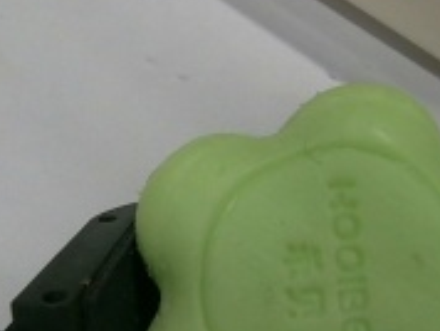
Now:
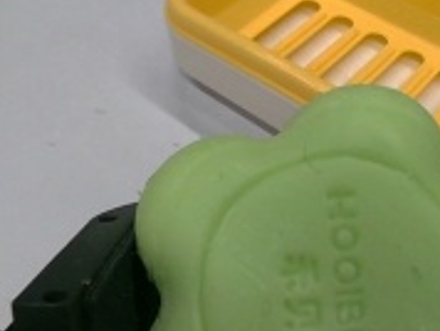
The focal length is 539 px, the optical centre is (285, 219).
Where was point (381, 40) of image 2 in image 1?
out of view
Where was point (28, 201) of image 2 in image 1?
out of view
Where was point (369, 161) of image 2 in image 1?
moved
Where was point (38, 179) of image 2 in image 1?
out of view
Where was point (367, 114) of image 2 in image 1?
moved
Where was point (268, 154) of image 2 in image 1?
moved
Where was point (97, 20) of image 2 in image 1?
out of view
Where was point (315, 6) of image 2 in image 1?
out of view
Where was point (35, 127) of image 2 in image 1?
out of view
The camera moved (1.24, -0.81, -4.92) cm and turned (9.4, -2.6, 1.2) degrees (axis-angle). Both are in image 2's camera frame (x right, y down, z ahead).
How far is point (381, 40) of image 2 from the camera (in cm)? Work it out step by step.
Match in image 1: out of view, so can't triangulate
Estimated depth ≈ 22.6 cm
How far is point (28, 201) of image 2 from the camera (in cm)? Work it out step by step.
Match in image 1: out of view, so can't triangulate
Estimated depth ≈ 19.0 cm
